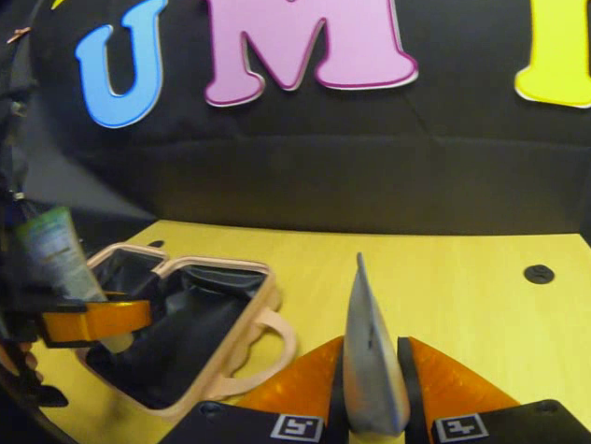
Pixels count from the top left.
### Camera-wise, the surface at column 457, row 88 or the suitcase at column 193, row 330, which is closer?
The surface at column 457, row 88

### Could you tell me how far apart the suitcase at column 193, row 330 and the surface at column 161, row 58 really are?
54 cm

### Tell me by how much the surface at column 502, row 252 is farther from the camera than the surface at column 202, row 376.
16 cm

### What's farther from the viewpoint: the surface at column 344, row 72 or the surface at column 247, row 291?
The surface at column 247, row 291

### is the surface at column 161, row 58 further away than 20 cm from cam
Yes

### How far is the surface at column 202, row 376 from the surface at column 457, row 88?
53 cm

### How far off is the surface at column 354, row 271 from whoever took this picture?
50 cm

